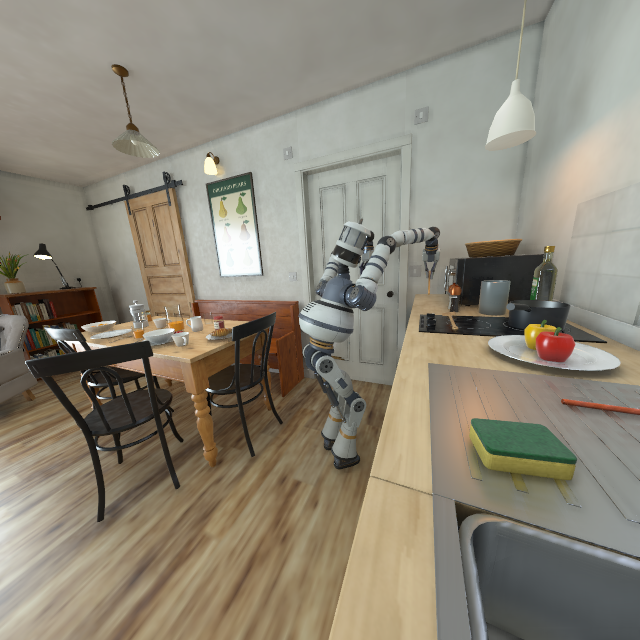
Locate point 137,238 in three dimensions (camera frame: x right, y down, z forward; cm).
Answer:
(-232.9, -104.0, 296.9)

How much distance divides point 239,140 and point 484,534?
2.85m

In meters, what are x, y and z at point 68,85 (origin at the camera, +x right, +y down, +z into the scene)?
(-1.656, -1.544, 1.532)

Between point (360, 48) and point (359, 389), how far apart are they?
2.42 meters

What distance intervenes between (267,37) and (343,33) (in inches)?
16.60

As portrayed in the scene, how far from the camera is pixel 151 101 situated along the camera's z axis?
67.59 inches

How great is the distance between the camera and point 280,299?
2.40m

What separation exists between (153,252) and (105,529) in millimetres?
2800

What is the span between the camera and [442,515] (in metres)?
0.25

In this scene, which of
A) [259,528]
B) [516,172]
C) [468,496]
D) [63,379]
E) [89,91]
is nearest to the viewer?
[468,496]

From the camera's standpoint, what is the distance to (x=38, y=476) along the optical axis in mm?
1437

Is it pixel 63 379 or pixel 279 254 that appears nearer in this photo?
pixel 279 254

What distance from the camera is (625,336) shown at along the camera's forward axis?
0.66m

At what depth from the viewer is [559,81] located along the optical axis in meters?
1.10

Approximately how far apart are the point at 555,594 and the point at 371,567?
19.8cm

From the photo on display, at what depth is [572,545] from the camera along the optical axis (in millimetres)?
221

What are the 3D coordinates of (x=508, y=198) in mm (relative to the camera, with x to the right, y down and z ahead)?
(1226, -791, 1513)

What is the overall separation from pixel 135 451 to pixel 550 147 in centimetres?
301.2

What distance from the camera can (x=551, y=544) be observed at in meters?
0.23

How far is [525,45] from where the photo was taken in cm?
132.9

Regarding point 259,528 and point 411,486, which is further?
point 259,528

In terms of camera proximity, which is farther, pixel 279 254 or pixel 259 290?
pixel 259 290

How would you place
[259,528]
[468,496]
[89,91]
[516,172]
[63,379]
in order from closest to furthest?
1. [468,496]
2. [259,528]
3. [516,172]
4. [89,91]
5. [63,379]
